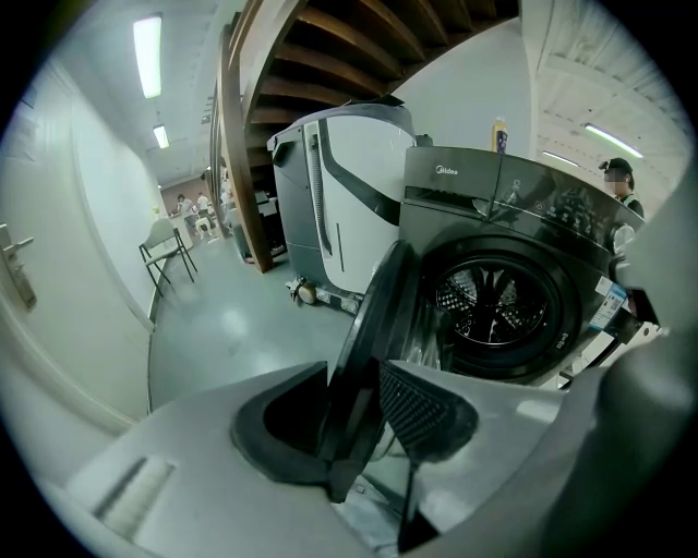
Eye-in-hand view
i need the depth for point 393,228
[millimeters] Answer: 592 mm
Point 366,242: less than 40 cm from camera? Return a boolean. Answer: False
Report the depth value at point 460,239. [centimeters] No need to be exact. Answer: 31 cm
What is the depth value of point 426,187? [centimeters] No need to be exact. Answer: 31 cm
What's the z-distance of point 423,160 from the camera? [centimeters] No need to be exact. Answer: 29 cm
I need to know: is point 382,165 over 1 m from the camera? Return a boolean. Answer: False
